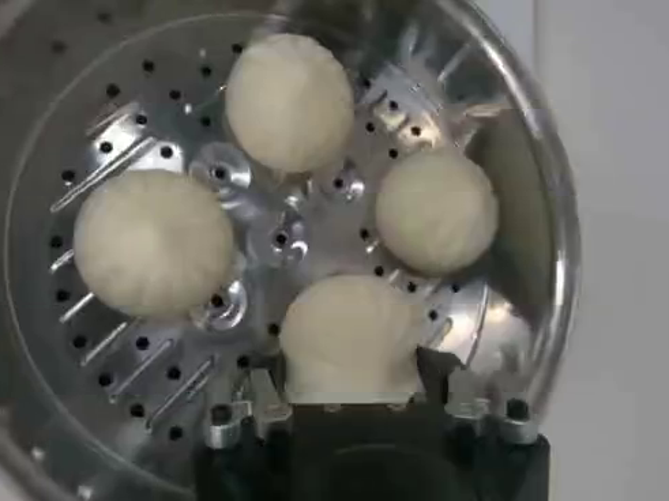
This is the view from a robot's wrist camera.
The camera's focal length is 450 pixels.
Estimate the distance between the camera and the spot at pixel (436, 211).

Maybe 251 millimeters.

the spot at pixel (241, 215) vs the spot at pixel (624, 105), which is further away

That's the spot at pixel (624, 105).

So how far away from us is the spot at pixel (318, 237) in this picture?

The camera is 268 millimeters from the spot at pixel (318, 237).

Please report the distance between the lens and the spot at pixel (87, 71).

243 millimeters or so.

